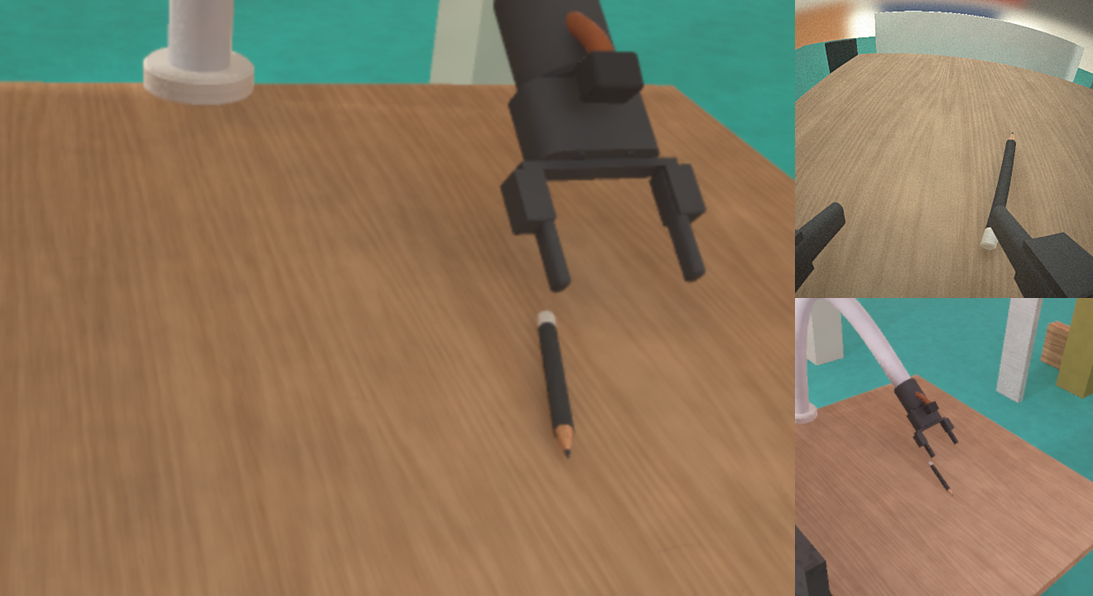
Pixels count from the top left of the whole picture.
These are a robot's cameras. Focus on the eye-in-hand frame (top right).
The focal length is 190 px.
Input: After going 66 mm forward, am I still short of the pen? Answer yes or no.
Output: No
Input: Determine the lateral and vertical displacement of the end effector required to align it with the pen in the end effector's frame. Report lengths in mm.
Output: 62 mm right, 1 mm up
